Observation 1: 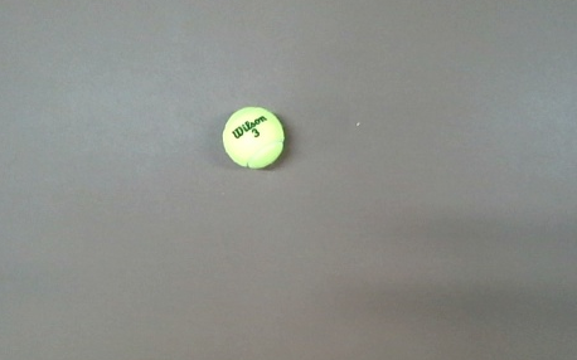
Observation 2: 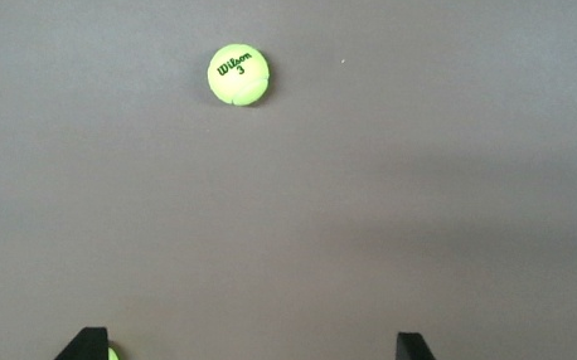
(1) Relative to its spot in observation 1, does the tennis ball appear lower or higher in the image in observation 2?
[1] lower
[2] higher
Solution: [2] higher
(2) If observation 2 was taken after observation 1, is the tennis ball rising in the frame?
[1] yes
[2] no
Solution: [1] yes
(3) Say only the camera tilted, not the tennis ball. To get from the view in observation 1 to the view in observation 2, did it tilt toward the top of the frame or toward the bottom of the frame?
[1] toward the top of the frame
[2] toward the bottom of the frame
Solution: [2] toward the bottom of the frame
